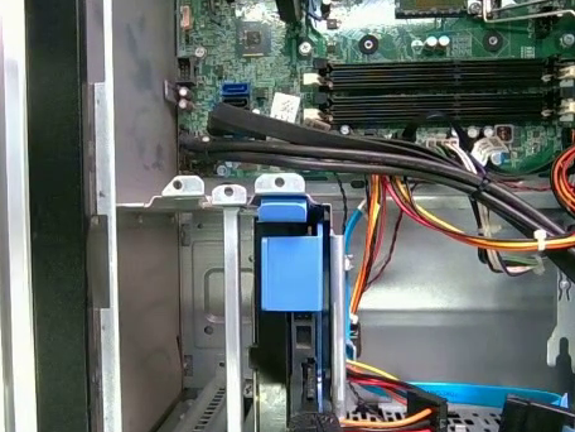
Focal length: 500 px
Checking: how far is the spot at [18, 417] from the spot at [389, 8]? Report lengths in centimetres. Number only.
37.2
Checking: how far is the spot at [165, 163] from the spot at [63, 377]? Report lengths in centimetres. Number only.
16.6
Checking: how far is the spot at [129, 176] from the spot at [25, 360]? Report lengths in centimetres. Number only.
18.6
Do you think the spot at [25, 360] or the spot at [129, 176] is closer to the camera?
spot at [129, 176]
